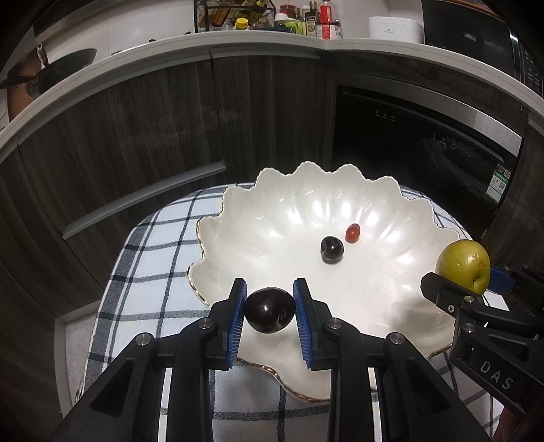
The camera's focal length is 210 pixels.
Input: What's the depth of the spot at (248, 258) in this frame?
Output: Approximately 23.4 cm
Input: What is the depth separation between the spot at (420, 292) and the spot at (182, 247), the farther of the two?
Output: Approximately 8.6 cm
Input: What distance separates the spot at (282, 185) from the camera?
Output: Approximately 27.9 cm
